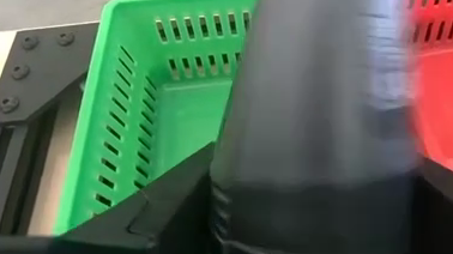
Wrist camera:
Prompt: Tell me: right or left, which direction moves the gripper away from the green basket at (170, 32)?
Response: Right

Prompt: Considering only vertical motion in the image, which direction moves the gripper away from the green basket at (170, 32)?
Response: Down

